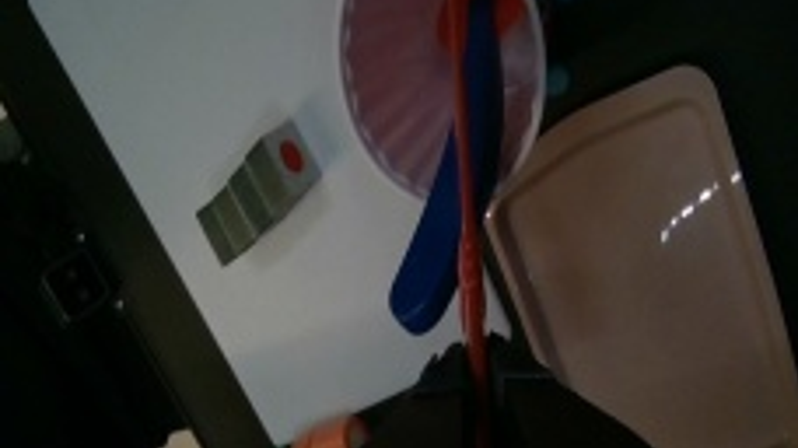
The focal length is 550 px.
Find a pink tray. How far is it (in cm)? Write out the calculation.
Position in the image: (666, 278)
Opposite edges: (530, 339), (768, 265)
Size in the image = sqrt((768 - 530)**2 + (339 - 265)**2) = 249 px
Real size ~ 15.0 cm
Depth = focal length * real size / size in the image = 550 * 15.0 / 249 = 33.1 cm
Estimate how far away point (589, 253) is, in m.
0.355
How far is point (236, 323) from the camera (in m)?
0.498
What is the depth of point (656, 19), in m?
0.295
